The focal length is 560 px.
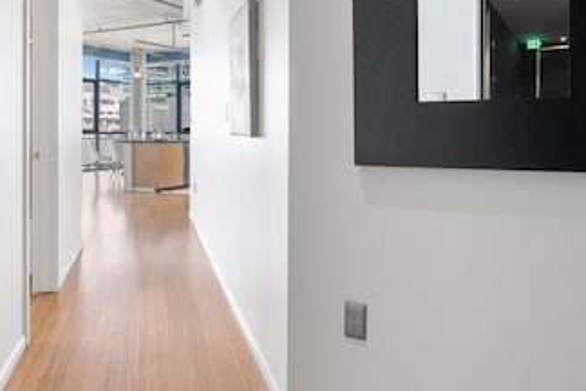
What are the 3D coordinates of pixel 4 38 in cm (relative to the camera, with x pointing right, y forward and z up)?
(-120, 237, 66)

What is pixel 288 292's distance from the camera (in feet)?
6.82

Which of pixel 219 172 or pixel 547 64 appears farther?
pixel 219 172

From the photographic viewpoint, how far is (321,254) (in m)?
2.00

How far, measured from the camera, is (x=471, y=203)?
1.70 meters

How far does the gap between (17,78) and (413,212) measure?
190cm

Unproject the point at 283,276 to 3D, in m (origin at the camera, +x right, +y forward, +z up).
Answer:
(-0.03, 2.18, -0.29)

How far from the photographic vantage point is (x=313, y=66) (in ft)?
6.39

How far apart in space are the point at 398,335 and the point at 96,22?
988 cm

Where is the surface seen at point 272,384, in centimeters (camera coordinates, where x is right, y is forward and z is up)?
(-8, 240, -75)

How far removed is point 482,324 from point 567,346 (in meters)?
0.24

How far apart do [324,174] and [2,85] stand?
4.66 feet

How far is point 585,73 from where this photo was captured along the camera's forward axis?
4.72 ft

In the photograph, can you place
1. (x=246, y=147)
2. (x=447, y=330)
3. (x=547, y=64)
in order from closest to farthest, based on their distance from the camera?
1. (x=547, y=64)
2. (x=447, y=330)
3. (x=246, y=147)

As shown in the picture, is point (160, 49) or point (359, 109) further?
point (160, 49)

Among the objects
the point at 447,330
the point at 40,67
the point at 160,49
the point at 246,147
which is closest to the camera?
the point at 447,330

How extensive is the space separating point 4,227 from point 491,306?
6.51 ft

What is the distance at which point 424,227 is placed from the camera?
5.88 ft

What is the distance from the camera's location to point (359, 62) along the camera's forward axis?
1.81 metres

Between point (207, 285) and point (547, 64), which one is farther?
point (207, 285)

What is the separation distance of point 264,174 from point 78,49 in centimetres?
315

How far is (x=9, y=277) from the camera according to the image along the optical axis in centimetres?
262

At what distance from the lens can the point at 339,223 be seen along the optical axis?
1.96 m
